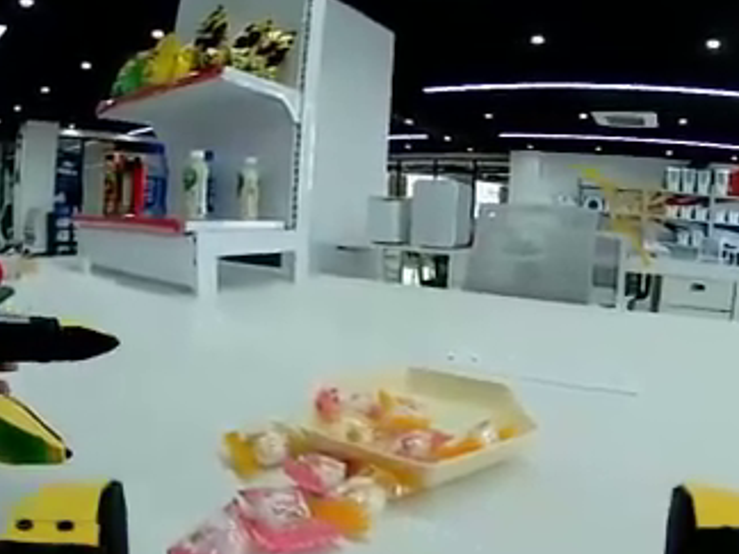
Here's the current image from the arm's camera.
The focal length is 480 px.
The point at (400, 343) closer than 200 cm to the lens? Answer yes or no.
Yes

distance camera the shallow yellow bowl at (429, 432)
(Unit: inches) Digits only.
15.1

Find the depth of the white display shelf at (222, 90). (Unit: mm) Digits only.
1111

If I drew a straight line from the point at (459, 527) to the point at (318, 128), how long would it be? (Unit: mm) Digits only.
3088

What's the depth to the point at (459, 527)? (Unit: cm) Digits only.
28.8

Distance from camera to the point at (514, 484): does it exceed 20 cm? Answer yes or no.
Yes

